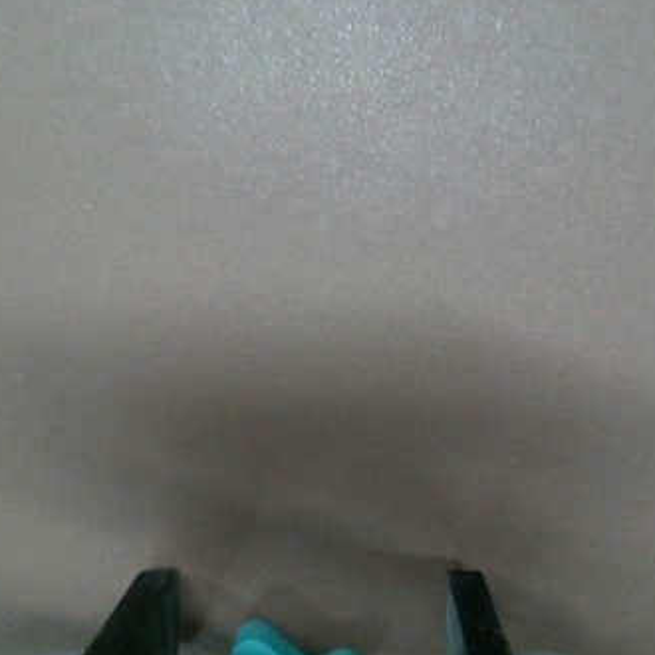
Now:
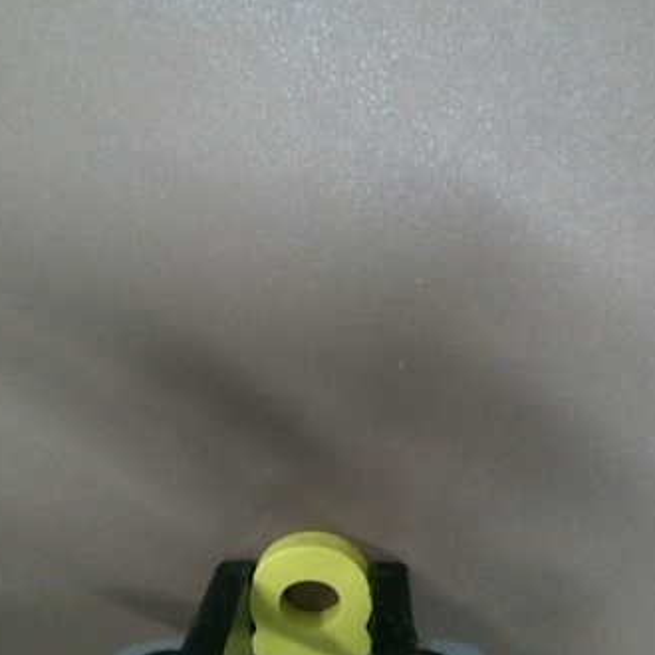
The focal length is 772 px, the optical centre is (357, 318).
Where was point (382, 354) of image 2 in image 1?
out of view
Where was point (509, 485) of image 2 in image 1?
out of view
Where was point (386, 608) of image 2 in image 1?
on the gripper
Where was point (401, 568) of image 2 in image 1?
on the gripper
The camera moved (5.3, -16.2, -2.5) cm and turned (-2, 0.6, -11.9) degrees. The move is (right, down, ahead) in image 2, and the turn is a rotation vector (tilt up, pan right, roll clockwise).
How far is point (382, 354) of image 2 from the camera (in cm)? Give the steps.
Match in image 1: out of view, so can't triangulate
Depth ≈ 14.9 cm
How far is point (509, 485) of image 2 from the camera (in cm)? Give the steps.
Match in image 1: out of view, so can't triangulate
Depth ≈ 15.2 cm
